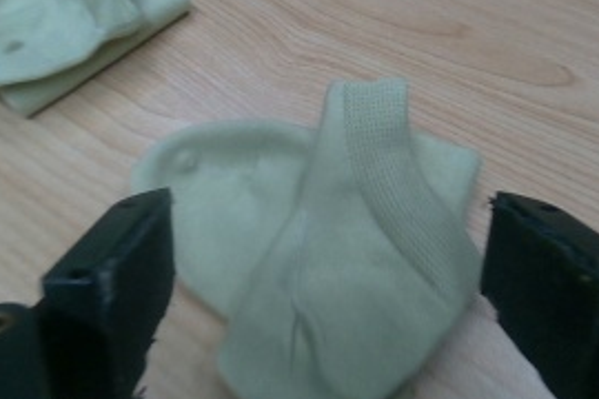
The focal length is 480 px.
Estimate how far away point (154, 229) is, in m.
0.086
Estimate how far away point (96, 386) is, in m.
0.070
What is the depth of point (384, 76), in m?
0.176
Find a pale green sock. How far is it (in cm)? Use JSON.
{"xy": [333, 269], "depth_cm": 12.4}
